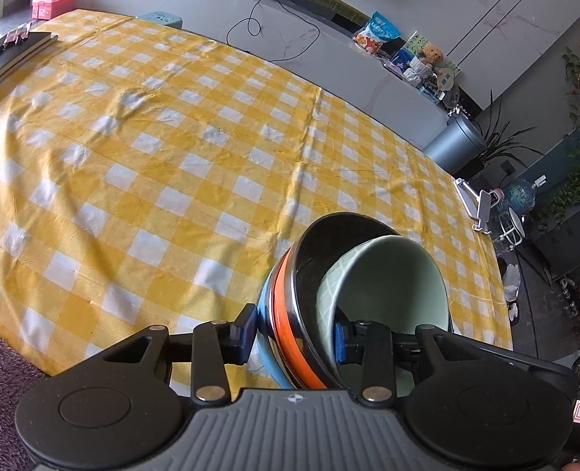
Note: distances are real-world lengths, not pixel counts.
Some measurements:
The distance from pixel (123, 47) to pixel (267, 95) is 10.7 inches.
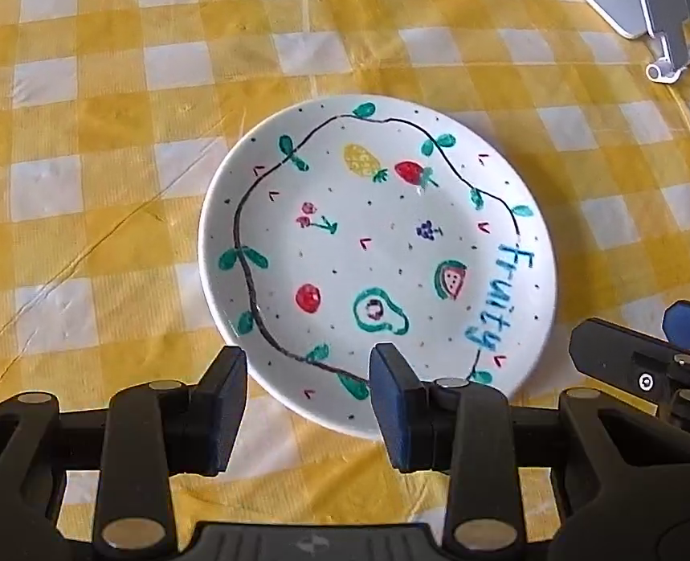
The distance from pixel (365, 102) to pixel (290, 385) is 5.0 inches.
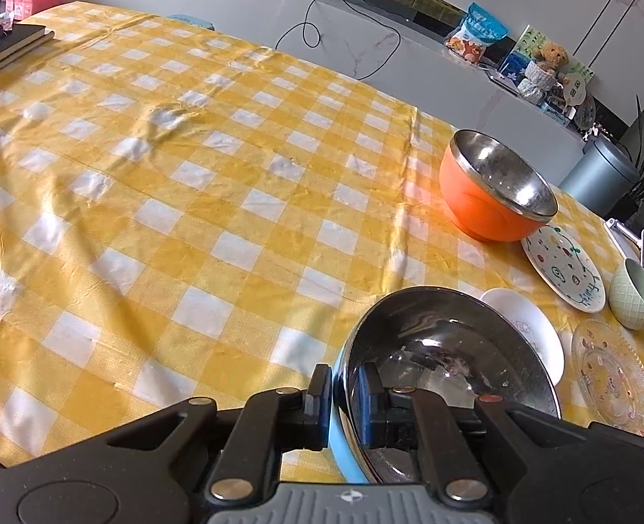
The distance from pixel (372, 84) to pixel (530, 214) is 52.5 inches.
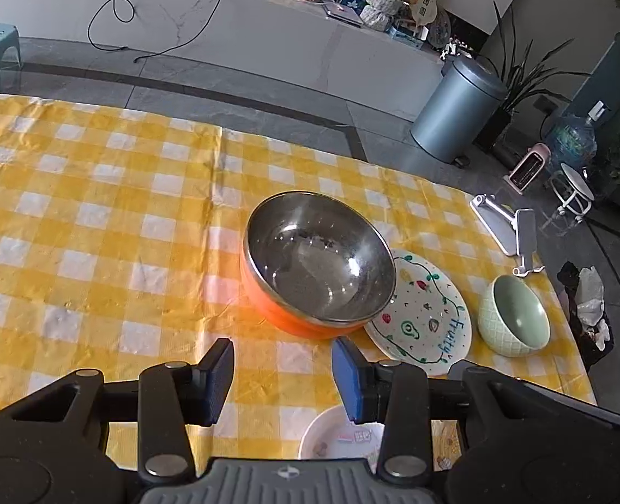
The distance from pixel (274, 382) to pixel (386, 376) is 8.7 inches.
